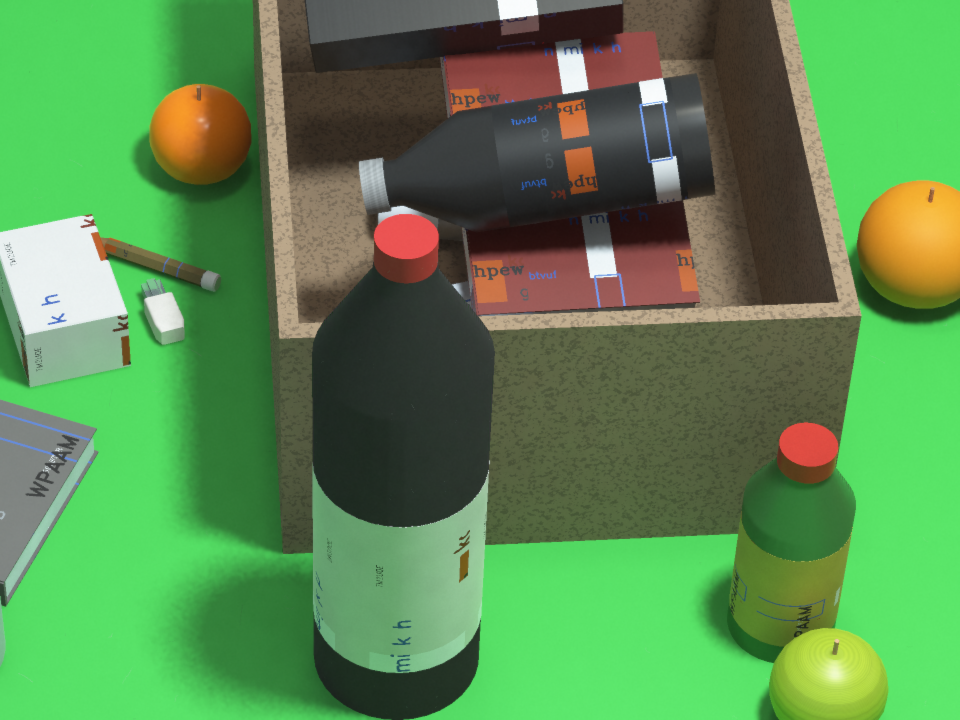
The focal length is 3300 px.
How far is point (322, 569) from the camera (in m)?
1.673
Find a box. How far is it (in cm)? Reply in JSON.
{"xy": [62, 301], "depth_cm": 186.6}
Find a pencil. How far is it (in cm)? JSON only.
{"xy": [162, 264], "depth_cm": 193.9}
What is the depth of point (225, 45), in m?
2.088
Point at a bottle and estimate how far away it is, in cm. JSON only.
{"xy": [791, 544], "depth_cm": 169.0}
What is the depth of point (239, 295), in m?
1.937
